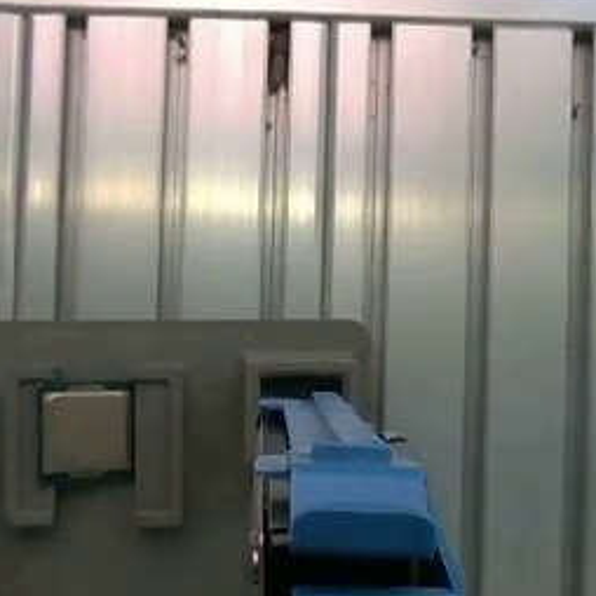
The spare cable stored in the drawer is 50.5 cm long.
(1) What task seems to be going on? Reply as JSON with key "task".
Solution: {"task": "placing or removing a chip-like part in a holder"}
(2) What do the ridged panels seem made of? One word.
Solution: Metal
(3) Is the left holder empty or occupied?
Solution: Occupied by a square piece
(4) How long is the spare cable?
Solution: The spare cable is 50.5 cm long.
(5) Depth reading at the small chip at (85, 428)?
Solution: 343 millimeters.
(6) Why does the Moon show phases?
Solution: As the Moon orbits Earth, we see different amounts of its sunlit half.
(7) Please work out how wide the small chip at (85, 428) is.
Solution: 32 millimeters.
